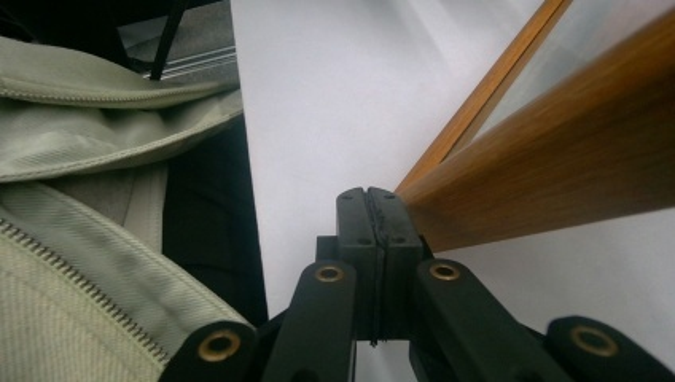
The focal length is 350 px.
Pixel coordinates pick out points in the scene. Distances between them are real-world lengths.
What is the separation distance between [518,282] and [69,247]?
178mm

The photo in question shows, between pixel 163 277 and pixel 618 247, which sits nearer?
pixel 618 247

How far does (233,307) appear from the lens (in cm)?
16.8

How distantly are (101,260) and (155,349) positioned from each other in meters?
0.05

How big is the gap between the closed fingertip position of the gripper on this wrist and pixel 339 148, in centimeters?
4.5

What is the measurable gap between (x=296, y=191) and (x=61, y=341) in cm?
9.8

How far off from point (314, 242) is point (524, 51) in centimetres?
13.5

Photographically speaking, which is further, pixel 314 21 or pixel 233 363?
pixel 314 21

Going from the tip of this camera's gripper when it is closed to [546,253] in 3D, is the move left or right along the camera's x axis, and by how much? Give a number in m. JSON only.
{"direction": "right", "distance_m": 0.062}

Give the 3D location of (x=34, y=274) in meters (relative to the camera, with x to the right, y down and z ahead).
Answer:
(-0.113, 0.031, 0.129)

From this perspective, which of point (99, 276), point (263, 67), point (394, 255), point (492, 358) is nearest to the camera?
point (492, 358)

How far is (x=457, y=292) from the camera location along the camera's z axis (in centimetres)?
6.3

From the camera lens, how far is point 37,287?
126 mm

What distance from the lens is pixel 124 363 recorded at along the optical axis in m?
0.12

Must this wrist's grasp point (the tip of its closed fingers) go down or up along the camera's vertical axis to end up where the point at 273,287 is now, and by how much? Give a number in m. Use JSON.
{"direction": "down", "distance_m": 0.026}

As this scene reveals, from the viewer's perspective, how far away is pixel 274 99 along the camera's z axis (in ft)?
0.55

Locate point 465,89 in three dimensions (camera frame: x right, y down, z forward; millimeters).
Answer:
(59, -46, 156)

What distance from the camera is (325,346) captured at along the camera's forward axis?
0.05m

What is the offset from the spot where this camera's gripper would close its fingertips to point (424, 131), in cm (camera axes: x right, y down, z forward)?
(2.9, -3.4, 3.5)

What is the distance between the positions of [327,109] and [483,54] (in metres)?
0.08

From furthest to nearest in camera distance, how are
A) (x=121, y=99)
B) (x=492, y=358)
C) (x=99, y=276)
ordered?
1. (x=121, y=99)
2. (x=99, y=276)
3. (x=492, y=358)

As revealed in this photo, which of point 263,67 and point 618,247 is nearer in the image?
point 618,247

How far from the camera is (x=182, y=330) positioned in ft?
0.49

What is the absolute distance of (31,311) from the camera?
0.404 feet

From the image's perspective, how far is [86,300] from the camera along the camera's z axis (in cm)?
12.5

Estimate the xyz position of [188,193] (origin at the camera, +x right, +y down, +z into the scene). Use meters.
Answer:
(-0.087, 0.001, 0.204)

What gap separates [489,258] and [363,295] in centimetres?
6.0
